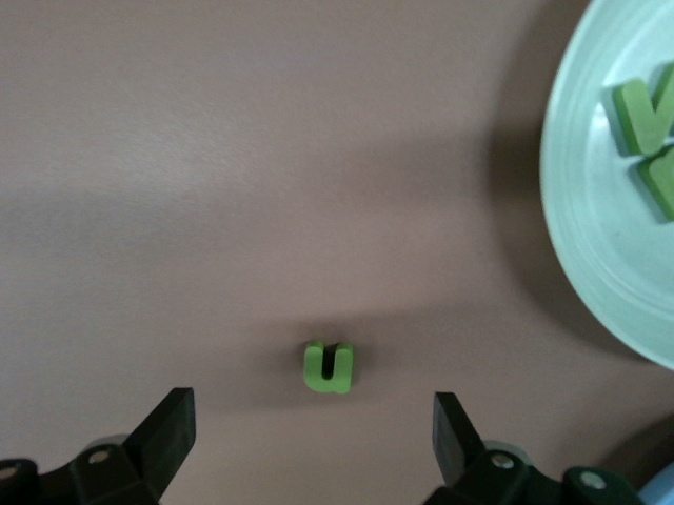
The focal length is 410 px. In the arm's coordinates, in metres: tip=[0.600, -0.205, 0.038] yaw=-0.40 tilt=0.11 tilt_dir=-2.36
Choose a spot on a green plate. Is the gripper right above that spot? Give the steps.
Green plate: pixel (591, 226)
Going straight down, the gripper lands at: (322, 370)
Offset right in the image ≈ 0.120 m
Offset up in the image ≈ 0.068 m
Image right, in the arm's axes = (cos(yaw), sin(yaw)) = (cos(-0.40), sin(-0.40)) = (0.921, -0.389)
Image up, in the arm's axes = (-sin(yaw), cos(yaw)) = (0.389, 0.921)
Move = offset right × image right + offset up × image up = 0.120 × (0.921, -0.389) + 0.068 × (0.389, 0.921) = (0.137, 0.016) m
Goal = tip + move = (0.600, -0.205) + (0.137, 0.016) = (0.737, -0.189) m
Distance to move = √(0.137² + 0.016²) = 0.138 m
Lined up (within 0.02 m)? 0.138 ≥ 0.02, so no
